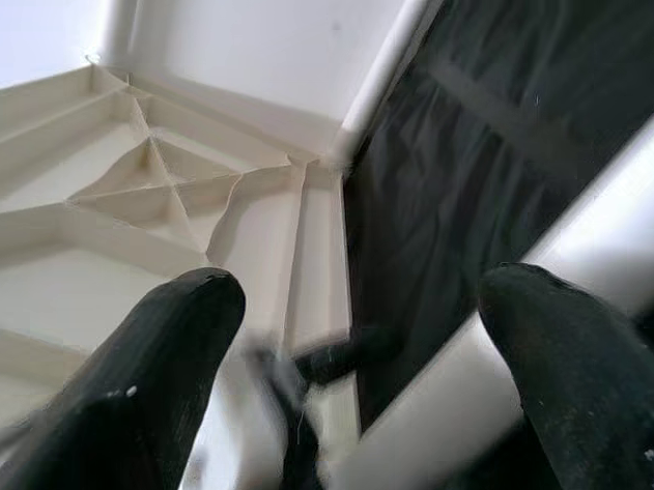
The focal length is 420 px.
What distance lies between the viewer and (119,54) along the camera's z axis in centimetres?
55.1

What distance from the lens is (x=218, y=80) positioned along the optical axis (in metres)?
0.56

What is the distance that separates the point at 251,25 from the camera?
53.7cm

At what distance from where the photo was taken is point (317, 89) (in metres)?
0.59

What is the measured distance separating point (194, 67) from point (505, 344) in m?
0.57

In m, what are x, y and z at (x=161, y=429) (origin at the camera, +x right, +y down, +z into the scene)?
(-0.025, 0.028, 0.064)

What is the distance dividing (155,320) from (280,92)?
56.1 cm

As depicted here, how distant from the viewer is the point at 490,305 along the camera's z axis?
95 mm

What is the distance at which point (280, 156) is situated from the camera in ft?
1.84

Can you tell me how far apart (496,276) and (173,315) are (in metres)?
0.07

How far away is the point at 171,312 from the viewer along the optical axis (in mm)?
72

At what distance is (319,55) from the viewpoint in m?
0.57

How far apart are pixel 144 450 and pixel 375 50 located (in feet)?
1.96

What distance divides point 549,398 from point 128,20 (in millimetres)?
630

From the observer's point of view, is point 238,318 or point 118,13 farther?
point 118,13

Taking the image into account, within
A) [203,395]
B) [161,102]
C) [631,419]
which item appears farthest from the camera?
[161,102]

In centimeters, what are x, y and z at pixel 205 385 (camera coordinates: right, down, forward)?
(-2.4, 2.8, 8.3)

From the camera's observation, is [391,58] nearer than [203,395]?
No

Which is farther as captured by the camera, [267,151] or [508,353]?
[267,151]

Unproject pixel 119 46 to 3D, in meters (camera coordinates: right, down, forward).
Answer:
(-0.272, -0.261, 0.546)

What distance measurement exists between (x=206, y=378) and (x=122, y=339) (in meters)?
0.02

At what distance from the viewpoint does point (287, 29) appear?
544 millimetres

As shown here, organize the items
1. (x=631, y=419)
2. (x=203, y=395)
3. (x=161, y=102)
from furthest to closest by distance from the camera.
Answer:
(x=161, y=102) → (x=203, y=395) → (x=631, y=419)
